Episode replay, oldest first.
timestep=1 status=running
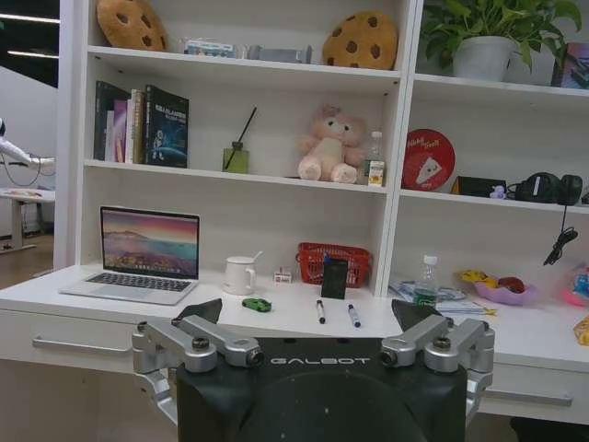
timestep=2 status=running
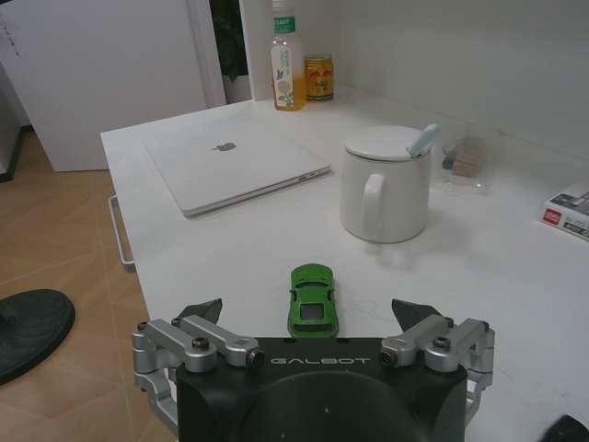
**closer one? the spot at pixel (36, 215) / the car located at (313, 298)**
The car located at (313, 298).

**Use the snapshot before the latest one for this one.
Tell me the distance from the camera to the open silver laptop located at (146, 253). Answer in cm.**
107.9 centimeters.

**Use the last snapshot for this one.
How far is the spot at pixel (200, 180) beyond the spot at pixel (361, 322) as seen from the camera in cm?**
20.8 centimeters.

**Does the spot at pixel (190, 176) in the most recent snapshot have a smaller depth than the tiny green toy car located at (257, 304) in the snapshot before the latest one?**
Yes.

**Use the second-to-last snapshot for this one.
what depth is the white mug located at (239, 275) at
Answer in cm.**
102.3 centimeters.

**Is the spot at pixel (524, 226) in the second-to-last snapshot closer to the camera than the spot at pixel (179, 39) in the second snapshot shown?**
Yes.

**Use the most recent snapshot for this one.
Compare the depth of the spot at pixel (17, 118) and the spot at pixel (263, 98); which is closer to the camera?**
The spot at pixel (263, 98).

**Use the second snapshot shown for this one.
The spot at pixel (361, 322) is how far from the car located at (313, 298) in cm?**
4.5 centimeters.

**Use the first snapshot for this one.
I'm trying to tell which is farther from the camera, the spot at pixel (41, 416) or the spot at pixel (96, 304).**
The spot at pixel (41, 416).

